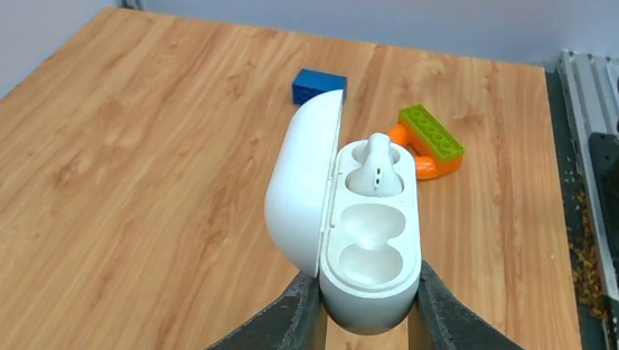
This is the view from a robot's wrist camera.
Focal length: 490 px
Point (157, 270) is at a depth of 0.479 meters.
Relative to the camera, point (312, 18) sits at a depth of 0.825 meters.
Along the camera's viewing axis, point (441, 244) is 0.485 meters out.
Comparing point (525, 216) with point (292, 178), the object at greater depth is point (525, 216).
